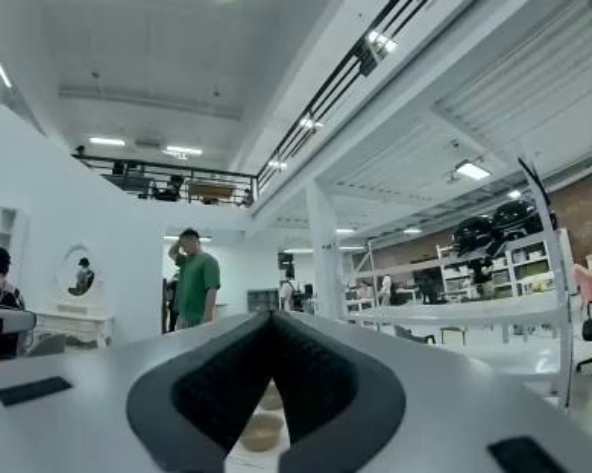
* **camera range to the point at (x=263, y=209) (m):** 4.53
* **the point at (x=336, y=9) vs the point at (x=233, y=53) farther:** point at (x=233, y=53)
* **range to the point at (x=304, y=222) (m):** 5.35
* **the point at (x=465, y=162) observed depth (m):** 2.52
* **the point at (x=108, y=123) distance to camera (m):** 4.79
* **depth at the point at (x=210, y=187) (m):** 4.76
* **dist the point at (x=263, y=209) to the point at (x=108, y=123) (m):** 5.38
